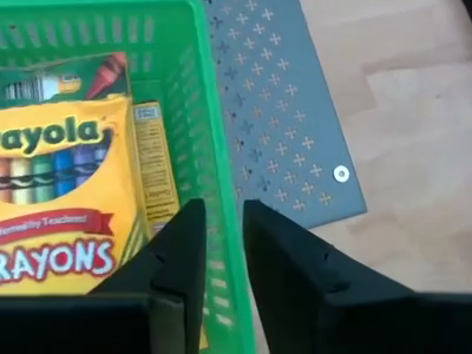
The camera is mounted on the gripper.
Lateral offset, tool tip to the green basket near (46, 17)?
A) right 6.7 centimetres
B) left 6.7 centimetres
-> B
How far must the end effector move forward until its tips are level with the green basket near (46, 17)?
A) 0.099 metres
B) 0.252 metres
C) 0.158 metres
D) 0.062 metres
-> D
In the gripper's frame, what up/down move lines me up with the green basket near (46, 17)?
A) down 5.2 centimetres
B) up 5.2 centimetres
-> B
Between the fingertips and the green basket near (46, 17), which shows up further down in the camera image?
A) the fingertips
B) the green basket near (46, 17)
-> A
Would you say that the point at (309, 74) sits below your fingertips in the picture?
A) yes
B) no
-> B
